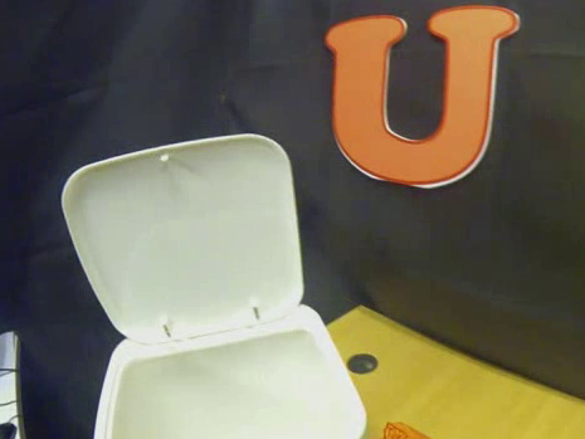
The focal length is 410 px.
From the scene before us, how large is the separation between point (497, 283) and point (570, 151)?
0.24 meters

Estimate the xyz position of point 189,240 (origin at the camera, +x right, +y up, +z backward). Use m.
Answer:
(-0.093, -0.018, -0.352)

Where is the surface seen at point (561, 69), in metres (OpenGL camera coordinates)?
(0.285, 0.214, -0.360)

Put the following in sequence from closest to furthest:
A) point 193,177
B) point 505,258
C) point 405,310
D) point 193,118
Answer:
point 193,177
point 505,258
point 405,310
point 193,118

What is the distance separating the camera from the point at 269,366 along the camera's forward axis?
0.40 meters

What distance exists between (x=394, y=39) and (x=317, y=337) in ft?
1.61

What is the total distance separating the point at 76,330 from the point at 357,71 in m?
0.87

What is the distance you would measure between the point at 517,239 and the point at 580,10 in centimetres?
35.1

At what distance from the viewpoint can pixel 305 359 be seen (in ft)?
1.29

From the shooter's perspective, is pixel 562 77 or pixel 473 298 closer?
pixel 562 77

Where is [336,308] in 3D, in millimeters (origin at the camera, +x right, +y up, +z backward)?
(92, -217, -843)

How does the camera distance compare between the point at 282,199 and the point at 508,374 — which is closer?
the point at 282,199

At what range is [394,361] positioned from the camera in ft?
2.09

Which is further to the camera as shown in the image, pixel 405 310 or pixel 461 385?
pixel 405 310

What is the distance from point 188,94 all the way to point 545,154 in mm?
760

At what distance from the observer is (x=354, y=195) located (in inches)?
27.27

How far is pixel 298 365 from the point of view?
1.313 ft

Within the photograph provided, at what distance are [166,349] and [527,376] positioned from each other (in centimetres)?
53.0

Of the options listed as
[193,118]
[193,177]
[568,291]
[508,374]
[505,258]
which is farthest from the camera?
[193,118]

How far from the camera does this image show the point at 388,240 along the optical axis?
2.155ft

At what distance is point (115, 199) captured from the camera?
319mm

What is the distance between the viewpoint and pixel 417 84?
532 millimetres

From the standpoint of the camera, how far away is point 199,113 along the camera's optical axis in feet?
2.98
